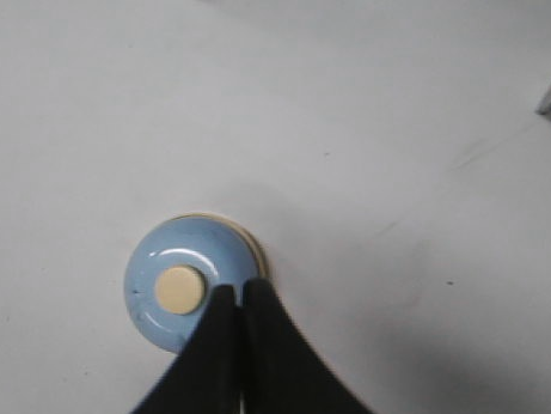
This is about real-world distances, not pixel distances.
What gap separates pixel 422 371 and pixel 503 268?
0.058 meters

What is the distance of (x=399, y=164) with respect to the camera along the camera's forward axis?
0.913ft

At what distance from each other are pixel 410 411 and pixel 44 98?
22.5 centimetres

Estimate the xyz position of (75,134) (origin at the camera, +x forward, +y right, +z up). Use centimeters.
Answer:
(28.3, -9.8, 3.5)

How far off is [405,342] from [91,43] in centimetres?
20.6

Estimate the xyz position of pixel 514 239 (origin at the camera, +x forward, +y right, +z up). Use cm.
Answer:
(27.4, 10.6, -1.4)

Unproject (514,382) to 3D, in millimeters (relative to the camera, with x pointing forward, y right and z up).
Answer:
(271, 103, -75)

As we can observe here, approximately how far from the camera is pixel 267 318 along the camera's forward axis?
0.098 m

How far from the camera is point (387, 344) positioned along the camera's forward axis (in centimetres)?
27.3

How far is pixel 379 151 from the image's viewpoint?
27.9 cm

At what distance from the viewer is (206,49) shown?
28.4cm

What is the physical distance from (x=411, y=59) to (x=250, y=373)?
0.224 metres

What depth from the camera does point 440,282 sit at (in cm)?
27.4

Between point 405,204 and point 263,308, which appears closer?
point 263,308

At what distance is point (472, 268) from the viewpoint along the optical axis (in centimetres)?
27.4

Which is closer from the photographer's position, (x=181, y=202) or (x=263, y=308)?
(x=263, y=308)

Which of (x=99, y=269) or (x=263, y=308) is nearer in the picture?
(x=263, y=308)

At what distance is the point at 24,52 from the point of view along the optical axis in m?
0.286

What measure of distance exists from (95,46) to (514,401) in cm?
25.3

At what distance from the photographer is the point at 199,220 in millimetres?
251
